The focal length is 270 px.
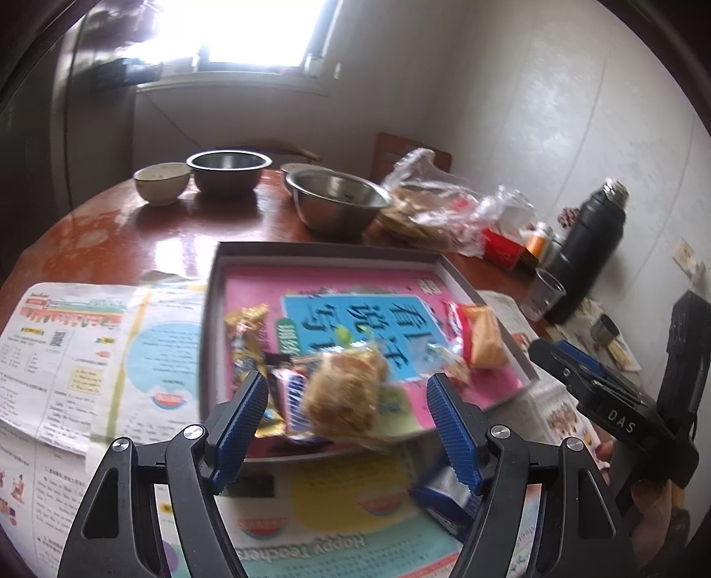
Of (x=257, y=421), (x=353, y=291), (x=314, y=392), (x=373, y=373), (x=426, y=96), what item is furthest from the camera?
(x=426, y=96)

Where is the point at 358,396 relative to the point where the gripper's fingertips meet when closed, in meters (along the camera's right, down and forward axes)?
(0.005, 0.019, 0.023)

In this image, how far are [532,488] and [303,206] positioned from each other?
1.475ft

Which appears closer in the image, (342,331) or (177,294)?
(342,331)

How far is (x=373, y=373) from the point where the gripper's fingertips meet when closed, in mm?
44

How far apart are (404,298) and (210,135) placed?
3.985 ft

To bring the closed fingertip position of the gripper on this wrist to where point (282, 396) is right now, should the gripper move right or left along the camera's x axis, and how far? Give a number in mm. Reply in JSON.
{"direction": "left", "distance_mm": 45}

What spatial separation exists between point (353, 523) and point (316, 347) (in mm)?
147

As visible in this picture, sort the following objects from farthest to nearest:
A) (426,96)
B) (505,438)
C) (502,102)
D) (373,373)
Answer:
1. (426,96)
2. (502,102)
3. (373,373)
4. (505,438)

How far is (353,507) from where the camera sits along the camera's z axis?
14.7 centimetres

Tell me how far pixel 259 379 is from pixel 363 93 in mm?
1408

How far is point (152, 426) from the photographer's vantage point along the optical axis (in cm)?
14.5

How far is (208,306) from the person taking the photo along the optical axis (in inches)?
8.04

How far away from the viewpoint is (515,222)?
48.4 cm

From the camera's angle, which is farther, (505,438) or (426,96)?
(426,96)

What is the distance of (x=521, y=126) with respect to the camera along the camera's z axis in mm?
764

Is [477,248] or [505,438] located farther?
[477,248]

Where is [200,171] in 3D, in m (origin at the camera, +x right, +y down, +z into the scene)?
(-0.259, -0.229, 0.383)

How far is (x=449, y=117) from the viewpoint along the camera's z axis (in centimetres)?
111.2

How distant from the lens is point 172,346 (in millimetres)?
200

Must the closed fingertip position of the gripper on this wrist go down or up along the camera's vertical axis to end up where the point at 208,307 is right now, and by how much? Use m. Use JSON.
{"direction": "up", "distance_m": 0.032}

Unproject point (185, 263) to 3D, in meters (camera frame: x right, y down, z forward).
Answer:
(-0.196, -0.049, 0.284)

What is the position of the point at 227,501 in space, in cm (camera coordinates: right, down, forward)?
(-7.7, 12.4, 12.8)

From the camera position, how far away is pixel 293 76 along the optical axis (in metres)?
0.898

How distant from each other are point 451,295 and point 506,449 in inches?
12.25

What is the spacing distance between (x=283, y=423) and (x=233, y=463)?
8.2 centimetres

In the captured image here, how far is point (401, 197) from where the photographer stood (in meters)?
0.445
